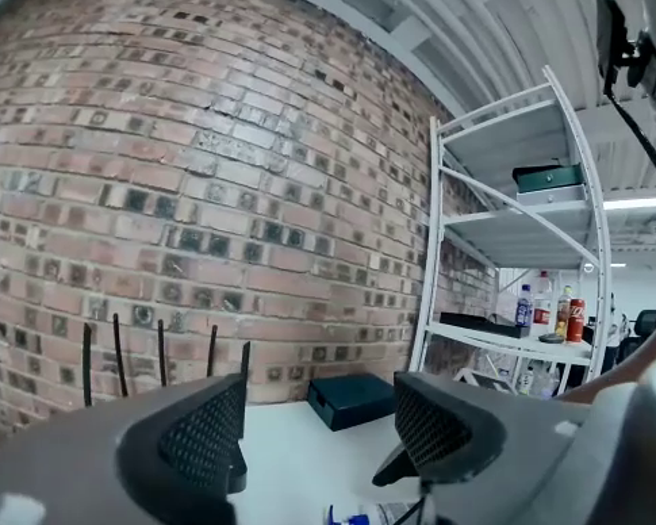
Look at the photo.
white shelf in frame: Yes
